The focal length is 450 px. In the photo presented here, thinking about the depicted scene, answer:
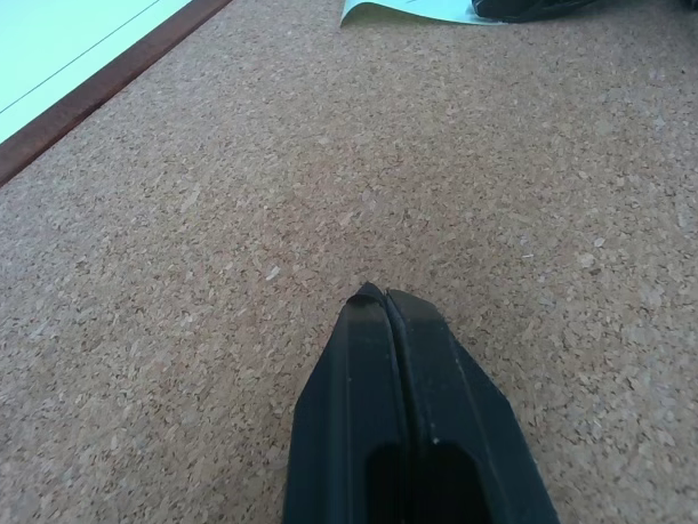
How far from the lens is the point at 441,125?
0.146 metres

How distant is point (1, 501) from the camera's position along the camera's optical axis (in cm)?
9.0

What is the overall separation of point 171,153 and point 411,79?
89 mm

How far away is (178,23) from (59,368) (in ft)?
0.564

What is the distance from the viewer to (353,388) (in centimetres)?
6.5

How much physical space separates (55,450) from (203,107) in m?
0.122

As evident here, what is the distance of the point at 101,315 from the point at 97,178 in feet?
0.187

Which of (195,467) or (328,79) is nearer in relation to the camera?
(195,467)

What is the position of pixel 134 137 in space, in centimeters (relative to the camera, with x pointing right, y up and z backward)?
(-7.7, 4.5, -16.0)

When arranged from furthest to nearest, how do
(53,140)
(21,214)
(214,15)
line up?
1. (214,15)
2. (53,140)
3. (21,214)

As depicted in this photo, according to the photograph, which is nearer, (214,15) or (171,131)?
(171,131)

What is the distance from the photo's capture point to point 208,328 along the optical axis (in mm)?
109

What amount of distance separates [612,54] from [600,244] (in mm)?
89

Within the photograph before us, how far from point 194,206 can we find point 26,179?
6.7 centimetres

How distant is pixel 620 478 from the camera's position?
3.35 inches

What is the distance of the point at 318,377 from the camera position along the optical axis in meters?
0.074

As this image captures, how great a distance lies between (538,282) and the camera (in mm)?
110

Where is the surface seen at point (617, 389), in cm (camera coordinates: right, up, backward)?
(5.7, -2.7, -9.4)

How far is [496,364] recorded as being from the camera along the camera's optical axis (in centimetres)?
9.9

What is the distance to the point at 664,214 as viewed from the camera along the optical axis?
0.119m

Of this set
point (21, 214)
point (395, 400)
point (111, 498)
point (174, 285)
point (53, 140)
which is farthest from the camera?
point (53, 140)

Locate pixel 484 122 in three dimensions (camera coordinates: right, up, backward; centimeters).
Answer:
(4.4, 4.5, -14.5)
